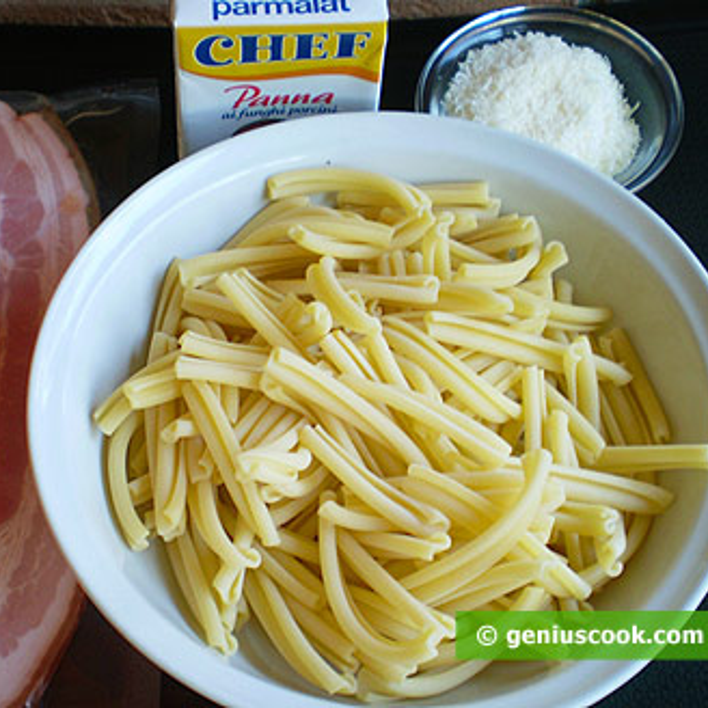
What would the grated parmesan cheese seen at (549, 98) measure tip to tip in mm?
around 70 millimeters
Figure out whether the dry pasta seen at (385, 432) or the grated parmesan cheese seen at (549, 98) is nearer the camera.
The dry pasta.
